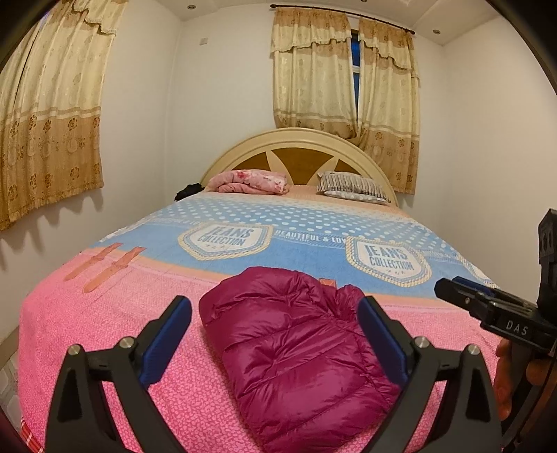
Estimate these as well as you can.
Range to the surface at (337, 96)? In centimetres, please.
153.5
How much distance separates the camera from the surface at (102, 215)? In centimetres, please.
121.4
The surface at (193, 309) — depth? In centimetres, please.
37.6
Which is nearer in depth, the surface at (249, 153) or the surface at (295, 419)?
surface at (295, 419)
